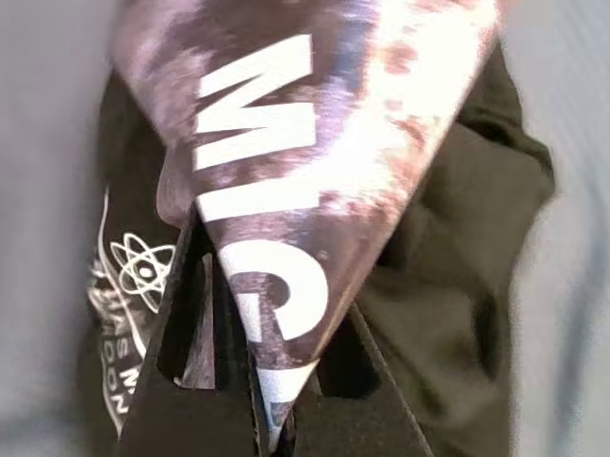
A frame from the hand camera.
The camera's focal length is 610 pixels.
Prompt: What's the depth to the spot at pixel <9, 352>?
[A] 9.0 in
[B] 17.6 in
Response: A

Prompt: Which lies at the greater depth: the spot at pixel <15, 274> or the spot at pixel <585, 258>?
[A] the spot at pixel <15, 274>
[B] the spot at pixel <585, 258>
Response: B

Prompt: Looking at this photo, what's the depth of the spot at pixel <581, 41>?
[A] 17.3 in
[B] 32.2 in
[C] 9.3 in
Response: A

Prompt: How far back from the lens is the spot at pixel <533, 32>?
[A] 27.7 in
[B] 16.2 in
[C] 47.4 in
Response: B

